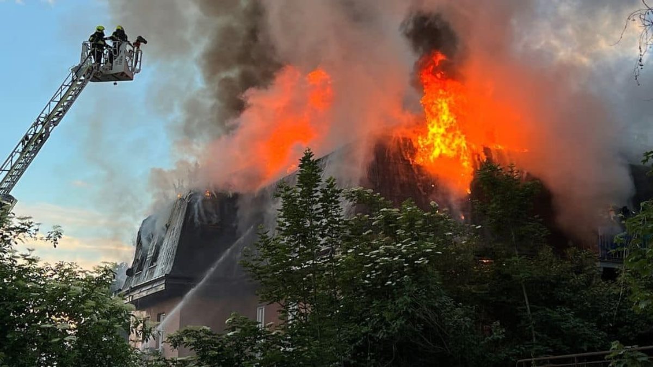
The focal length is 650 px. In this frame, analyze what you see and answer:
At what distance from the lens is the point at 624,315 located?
15.5 meters

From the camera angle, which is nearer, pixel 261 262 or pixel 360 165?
pixel 261 262

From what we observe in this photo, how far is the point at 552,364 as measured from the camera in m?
13.9

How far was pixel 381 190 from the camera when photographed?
61.7 feet

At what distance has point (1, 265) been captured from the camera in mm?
11508

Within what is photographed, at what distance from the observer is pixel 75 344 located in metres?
11.0

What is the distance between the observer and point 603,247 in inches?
806

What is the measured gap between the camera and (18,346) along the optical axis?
10.8m

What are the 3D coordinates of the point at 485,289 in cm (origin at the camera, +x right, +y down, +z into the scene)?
(379, 254, 1547)

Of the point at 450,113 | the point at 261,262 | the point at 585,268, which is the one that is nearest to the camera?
the point at 261,262

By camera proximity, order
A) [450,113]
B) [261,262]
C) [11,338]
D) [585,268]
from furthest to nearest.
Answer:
[450,113] → [585,268] → [261,262] → [11,338]

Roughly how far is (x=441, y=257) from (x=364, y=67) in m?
8.87

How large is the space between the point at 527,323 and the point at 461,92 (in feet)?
28.0

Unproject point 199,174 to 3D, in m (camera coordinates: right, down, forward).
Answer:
(-4.79, -0.33, 24.38)

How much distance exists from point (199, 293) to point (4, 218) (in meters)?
11.6

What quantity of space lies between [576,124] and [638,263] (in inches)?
611

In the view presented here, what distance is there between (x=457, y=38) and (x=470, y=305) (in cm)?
994

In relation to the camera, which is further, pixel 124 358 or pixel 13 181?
pixel 13 181

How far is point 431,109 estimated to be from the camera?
20469mm

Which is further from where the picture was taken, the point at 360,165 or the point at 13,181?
the point at 360,165

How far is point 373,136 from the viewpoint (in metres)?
19.6

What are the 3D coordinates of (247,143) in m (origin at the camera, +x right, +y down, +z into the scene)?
(-2.86, -1.44, 23.52)

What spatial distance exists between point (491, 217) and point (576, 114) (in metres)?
7.57
